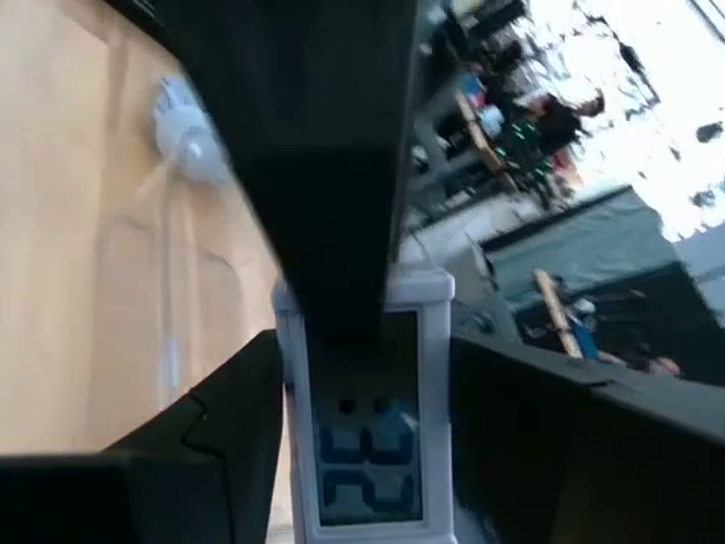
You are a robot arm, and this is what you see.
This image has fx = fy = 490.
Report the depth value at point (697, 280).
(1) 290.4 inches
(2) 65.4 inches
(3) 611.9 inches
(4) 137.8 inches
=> (4) 137.8 inches
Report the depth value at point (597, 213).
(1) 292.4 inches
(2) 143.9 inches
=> (2) 143.9 inches
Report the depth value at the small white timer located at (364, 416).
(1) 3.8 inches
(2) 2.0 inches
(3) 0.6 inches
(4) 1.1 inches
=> (1) 3.8 inches
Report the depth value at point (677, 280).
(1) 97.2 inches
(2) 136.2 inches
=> (2) 136.2 inches
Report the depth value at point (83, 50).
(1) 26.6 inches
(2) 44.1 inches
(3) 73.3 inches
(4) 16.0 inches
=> (4) 16.0 inches
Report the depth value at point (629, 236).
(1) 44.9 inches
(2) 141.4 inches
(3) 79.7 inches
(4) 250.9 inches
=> (2) 141.4 inches
